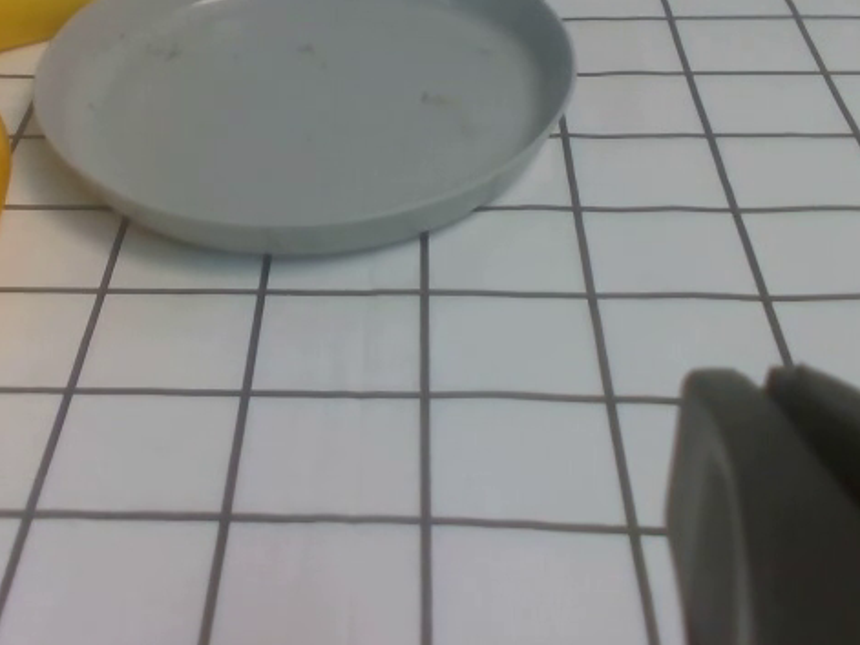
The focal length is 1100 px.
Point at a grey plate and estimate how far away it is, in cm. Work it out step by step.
Location: (311, 83)
Edges: (35, 96), (570, 96)
Size in the image = 570 - 35 = 535 px
Real size ≈ 18.8 cm
Depth = focal length × real size / size in the image = 1100 × 18.8 / 535 = 38.7 cm
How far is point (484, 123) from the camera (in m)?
0.393
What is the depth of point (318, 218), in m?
0.357
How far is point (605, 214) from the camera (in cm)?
35.8
